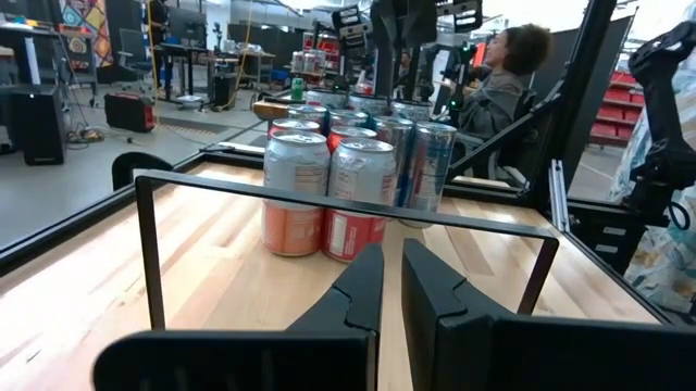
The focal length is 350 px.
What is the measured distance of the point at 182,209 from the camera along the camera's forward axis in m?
0.547

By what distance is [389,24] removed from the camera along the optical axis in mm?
409

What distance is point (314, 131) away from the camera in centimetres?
40.3

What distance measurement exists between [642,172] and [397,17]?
686 millimetres

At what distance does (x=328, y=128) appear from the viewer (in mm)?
457

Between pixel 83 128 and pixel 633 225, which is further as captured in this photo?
pixel 83 128

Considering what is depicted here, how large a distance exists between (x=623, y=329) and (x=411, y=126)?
0.440 metres

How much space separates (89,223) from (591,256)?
747 millimetres

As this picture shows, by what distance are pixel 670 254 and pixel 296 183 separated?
1.839 meters

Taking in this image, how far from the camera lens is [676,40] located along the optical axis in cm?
72.8

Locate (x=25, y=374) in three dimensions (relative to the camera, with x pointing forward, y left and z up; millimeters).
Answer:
(259, 241, -130)

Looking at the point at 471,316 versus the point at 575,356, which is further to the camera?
the point at 471,316

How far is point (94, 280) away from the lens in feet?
1.199

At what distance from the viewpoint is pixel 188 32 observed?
4.824 m

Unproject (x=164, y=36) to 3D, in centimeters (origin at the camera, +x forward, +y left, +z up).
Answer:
(478.3, 254.2, 222.5)

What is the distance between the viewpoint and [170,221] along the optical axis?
1.666 ft

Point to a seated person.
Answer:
[511, 77]

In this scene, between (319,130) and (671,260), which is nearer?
(319,130)
